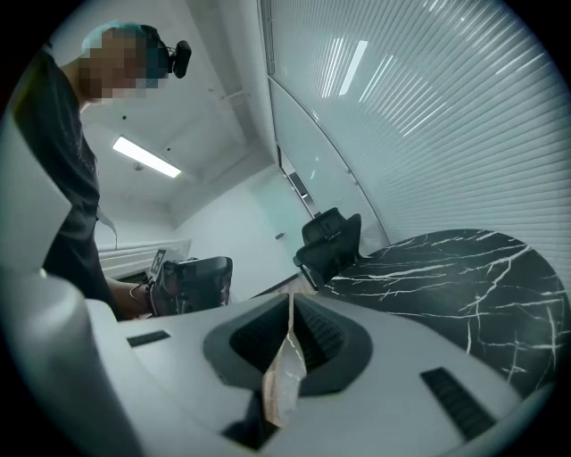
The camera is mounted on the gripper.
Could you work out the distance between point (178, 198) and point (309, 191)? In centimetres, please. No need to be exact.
They're about 331 cm apart.

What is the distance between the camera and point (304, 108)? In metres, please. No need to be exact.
0.83 m, roughly.

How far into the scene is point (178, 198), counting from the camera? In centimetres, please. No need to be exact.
Depth: 290 cm.

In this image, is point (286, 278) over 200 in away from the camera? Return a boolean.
false

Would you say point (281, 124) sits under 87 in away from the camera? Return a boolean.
true

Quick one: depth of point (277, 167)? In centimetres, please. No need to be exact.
It's about 295 cm away.

